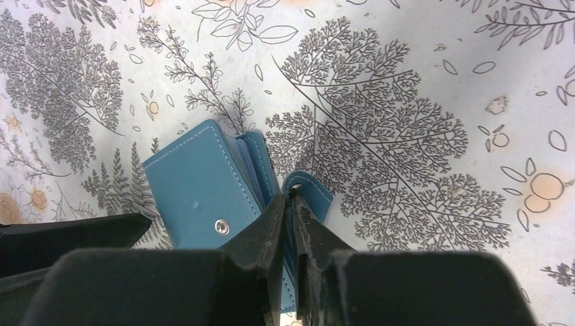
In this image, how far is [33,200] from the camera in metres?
0.253

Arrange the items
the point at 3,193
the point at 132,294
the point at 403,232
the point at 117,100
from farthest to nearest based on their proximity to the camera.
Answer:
the point at 3,193
the point at 117,100
the point at 403,232
the point at 132,294

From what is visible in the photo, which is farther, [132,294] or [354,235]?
[354,235]

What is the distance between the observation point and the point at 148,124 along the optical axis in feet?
0.611

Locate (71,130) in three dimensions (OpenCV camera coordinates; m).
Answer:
(-0.164, -0.027, 0.217)

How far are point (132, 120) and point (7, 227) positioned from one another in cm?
9.6

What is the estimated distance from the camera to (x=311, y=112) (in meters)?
0.144

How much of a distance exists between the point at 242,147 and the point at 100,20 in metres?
0.130

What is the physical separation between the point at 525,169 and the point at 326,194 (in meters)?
0.083

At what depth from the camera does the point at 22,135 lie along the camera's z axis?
0.795 feet

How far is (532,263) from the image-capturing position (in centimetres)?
12.0

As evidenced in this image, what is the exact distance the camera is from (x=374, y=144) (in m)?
0.136

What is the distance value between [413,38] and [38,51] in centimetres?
25.6

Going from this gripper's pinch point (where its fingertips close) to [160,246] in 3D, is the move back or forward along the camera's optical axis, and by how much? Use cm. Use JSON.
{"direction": "forward", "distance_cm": 5.3}

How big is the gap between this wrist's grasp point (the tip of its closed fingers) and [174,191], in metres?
0.065

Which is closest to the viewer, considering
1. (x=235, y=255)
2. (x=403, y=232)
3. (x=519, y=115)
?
(x=235, y=255)

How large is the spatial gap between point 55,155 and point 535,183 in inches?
12.02

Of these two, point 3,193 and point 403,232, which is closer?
point 403,232

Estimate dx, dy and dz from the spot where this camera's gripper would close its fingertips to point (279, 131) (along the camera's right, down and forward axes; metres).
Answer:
(-0.005, -0.036, 0.003)

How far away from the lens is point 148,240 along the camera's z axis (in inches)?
8.12

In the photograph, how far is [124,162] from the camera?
201 millimetres

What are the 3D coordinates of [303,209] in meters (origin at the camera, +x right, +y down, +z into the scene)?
(0.005, 0.018, 0.122)

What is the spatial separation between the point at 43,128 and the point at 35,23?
0.251 feet

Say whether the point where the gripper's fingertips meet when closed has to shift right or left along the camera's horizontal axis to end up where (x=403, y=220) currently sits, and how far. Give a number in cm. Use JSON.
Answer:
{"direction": "right", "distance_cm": 5.4}

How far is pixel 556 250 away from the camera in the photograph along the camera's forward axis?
116 millimetres

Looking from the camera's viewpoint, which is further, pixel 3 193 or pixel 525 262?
pixel 3 193

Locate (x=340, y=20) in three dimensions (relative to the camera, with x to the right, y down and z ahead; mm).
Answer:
(22, -66, 132)
